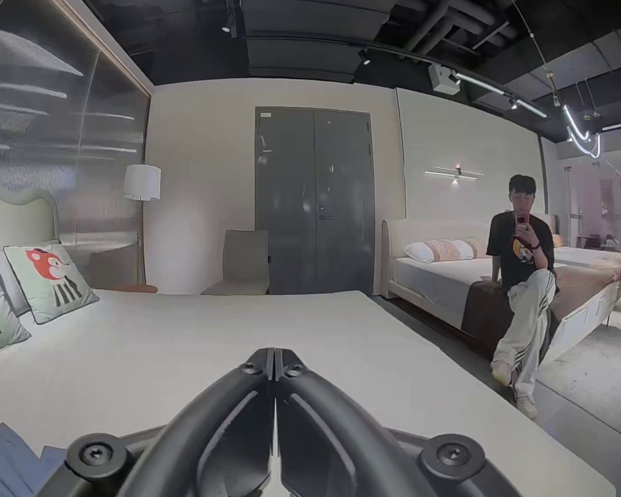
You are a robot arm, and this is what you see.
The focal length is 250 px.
Which has the lower depth value, point column 368, row 185 or point column 160, row 202? Point column 160, row 202.
Compare the depth of point column 184, row 364 and point column 470, row 106; which is closer to the camera? Point column 184, row 364.
What depth does the camera see point column 82, row 234 at? 4.8 feet.
Quick one: depth of point column 332, row 113? 9.4 feet.
So is point column 453, row 145 further from the camera than 7.6 feet, would you say? Yes.
How far would I have to move to get from point column 332, row 113 to point column 82, row 234 in a straight line? 9.7 feet.
